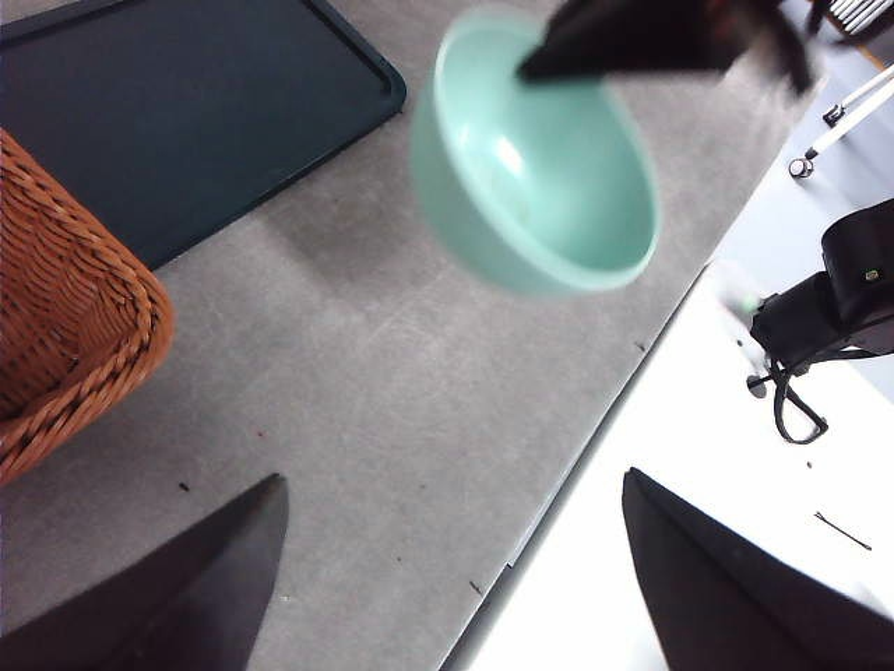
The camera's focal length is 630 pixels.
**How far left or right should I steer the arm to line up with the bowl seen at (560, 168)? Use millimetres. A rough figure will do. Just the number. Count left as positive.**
-56

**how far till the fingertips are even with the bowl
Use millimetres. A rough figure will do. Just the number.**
253

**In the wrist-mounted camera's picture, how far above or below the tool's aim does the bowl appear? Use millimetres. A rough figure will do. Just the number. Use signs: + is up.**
35

